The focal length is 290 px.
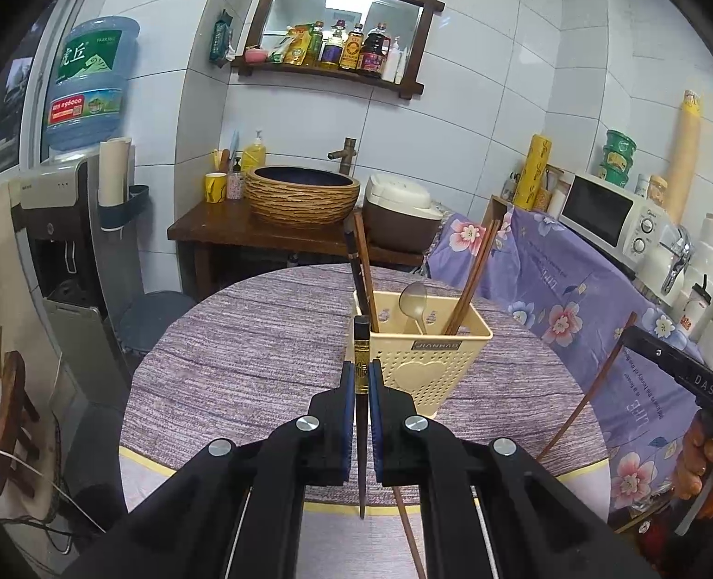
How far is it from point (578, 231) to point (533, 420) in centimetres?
85.6

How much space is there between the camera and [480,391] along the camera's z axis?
0.404 metres

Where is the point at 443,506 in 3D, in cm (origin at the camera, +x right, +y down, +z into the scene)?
(1.9, 4.7, 4.6)

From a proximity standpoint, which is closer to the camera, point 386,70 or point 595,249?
point 595,249

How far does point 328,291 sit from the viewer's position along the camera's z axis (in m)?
0.570

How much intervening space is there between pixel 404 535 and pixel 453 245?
0.808 m

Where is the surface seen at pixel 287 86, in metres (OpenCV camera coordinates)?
(-0.281, -0.817, 0.908)

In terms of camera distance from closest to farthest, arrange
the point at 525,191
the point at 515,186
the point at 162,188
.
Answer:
the point at 162,188 < the point at 525,191 < the point at 515,186

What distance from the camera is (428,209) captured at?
77.6 centimetres

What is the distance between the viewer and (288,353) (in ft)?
1.332

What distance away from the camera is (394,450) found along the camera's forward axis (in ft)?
0.226

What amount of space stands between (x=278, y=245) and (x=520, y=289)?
0.901m

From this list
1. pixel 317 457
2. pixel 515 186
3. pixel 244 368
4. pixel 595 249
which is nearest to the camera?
pixel 317 457

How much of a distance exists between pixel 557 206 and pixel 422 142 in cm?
65.0

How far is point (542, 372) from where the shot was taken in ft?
1.519

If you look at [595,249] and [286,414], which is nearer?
[286,414]

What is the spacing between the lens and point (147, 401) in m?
0.266

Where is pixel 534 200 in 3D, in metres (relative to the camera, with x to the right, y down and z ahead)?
(0.796, -0.406, 1.056)

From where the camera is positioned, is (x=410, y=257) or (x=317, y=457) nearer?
(x=317, y=457)

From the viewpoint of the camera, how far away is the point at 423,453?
0.218ft

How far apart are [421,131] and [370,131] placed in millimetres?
226

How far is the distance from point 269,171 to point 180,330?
0.747 metres

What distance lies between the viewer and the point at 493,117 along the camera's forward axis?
41.30 inches
